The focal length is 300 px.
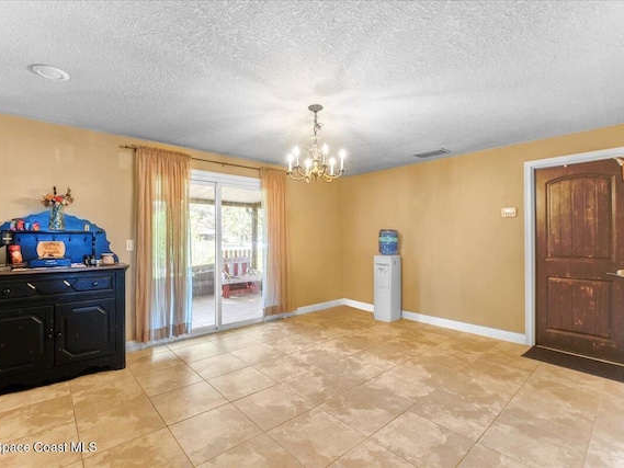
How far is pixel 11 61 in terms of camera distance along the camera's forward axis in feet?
6.68

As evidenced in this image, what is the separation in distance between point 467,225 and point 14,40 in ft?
16.5

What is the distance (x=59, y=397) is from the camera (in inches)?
101

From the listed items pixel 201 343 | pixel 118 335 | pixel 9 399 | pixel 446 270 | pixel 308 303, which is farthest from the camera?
pixel 308 303

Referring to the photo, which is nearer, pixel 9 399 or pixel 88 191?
pixel 9 399

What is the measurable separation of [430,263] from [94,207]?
15.5ft

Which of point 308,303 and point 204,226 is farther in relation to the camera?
point 308,303

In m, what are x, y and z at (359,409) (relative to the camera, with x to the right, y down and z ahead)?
(0.38, 1.44, 2.50)

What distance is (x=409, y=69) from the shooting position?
2.24 meters

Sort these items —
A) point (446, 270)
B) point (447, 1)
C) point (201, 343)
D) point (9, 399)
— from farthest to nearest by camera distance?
point (446, 270)
point (201, 343)
point (9, 399)
point (447, 1)

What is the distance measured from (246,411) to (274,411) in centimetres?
23

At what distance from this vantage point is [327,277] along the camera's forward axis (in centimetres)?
593

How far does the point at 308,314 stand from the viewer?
549cm

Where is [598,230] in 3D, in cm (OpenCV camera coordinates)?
(317, -4, 351)

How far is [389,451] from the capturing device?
2027 mm

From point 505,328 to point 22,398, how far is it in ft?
17.5

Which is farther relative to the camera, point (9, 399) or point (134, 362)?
point (134, 362)

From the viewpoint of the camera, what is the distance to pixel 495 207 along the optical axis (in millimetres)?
4249

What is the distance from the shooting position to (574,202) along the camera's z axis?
145 inches

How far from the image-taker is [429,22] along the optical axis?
5.79 ft

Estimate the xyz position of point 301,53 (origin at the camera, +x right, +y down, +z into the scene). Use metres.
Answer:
(-0.08, -1.19, 2.00)

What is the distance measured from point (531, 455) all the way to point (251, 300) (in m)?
3.89

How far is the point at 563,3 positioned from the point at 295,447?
3024 millimetres
